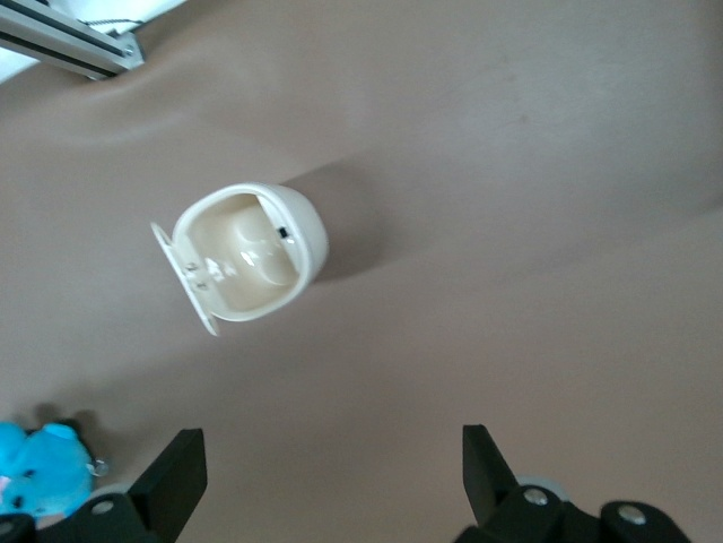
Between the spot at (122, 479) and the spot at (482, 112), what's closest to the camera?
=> the spot at (482, 112)
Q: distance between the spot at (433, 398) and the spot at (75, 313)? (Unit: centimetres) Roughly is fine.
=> about 52 cm
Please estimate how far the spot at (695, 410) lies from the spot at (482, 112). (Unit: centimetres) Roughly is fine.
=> about 45 cm
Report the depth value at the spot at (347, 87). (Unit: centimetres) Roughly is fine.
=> about 51 cm
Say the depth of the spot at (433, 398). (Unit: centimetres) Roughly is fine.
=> about 58 cm
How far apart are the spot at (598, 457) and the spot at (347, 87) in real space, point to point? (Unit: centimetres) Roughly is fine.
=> about 57 cm
